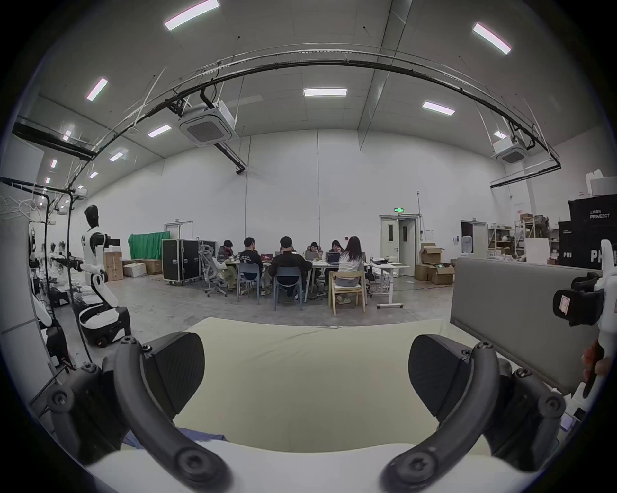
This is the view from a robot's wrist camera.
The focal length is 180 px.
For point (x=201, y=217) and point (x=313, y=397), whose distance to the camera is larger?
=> point (x=201, y=217)
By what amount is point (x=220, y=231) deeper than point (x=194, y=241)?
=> approximately 1.29 meters
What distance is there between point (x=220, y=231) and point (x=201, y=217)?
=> approximately 1.10 meters
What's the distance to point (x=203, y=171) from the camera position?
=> approximately 6.24 meters
